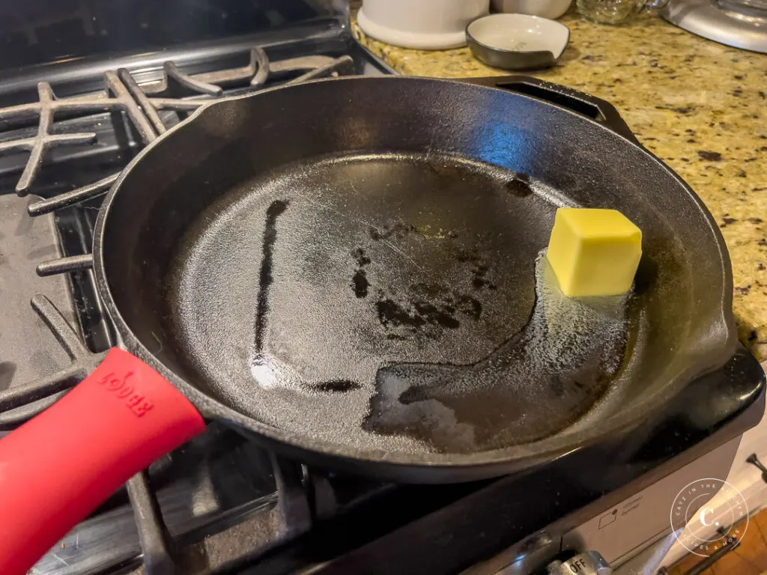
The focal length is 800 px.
Looking at the skillet handle at (562, 99) and the pat of butter at (594, 251), the camera sits closer to the pat of butter.
Seen from the camera, the point at (35, 244) lies at a depth of 37.7 cm.
Looking through the camera, the point at (346, 123) is about 44.2 cm away.
